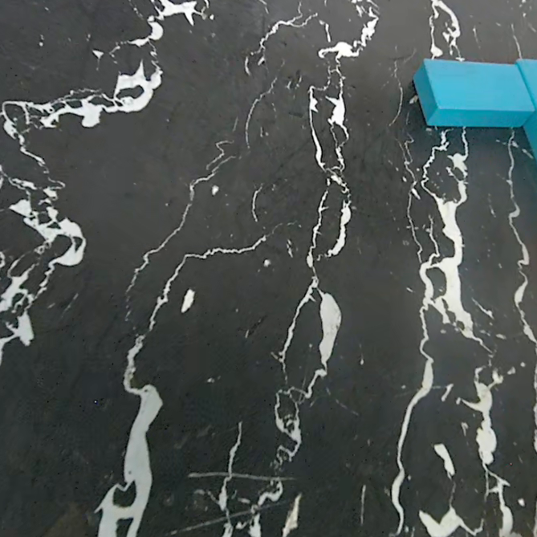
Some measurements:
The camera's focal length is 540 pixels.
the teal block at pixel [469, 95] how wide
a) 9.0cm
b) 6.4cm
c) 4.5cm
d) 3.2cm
d)
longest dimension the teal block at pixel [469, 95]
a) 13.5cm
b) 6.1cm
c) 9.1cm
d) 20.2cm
b)
